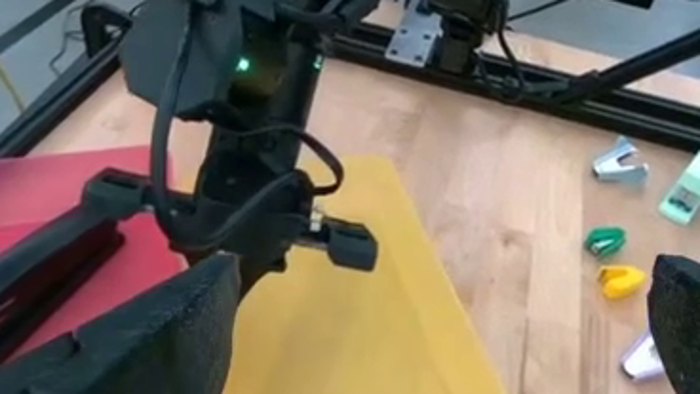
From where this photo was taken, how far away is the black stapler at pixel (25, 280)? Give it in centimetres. 44.5
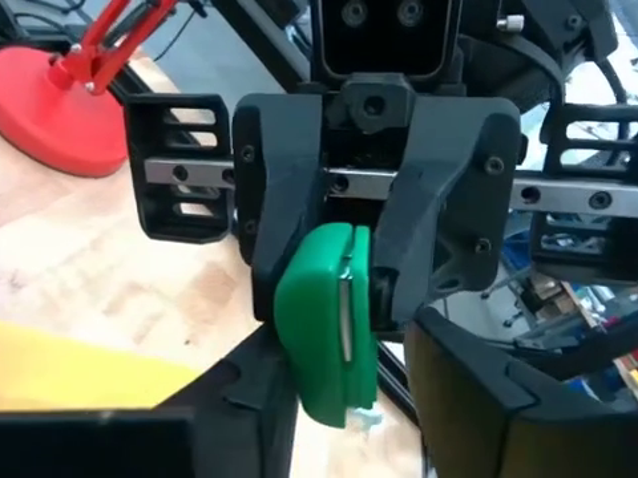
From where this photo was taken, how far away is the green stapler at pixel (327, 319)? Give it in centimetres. 7.2
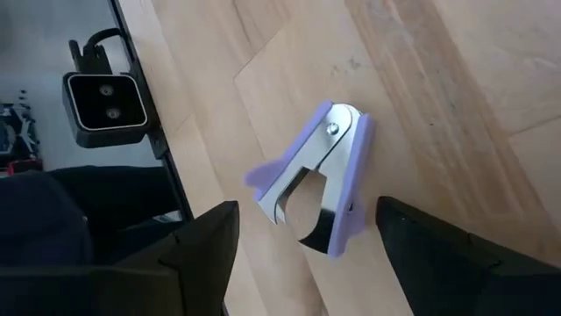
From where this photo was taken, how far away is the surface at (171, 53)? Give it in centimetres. 17.7
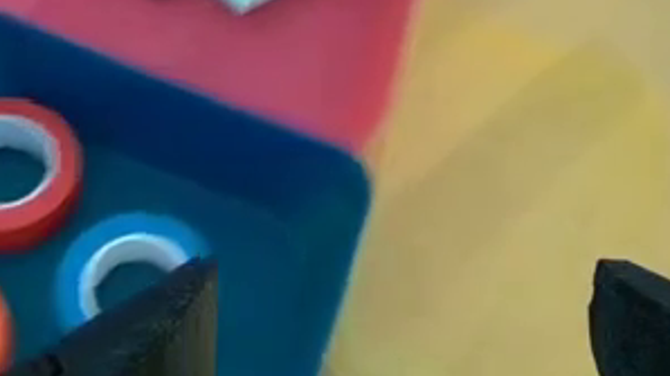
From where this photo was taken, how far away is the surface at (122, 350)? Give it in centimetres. 7.6
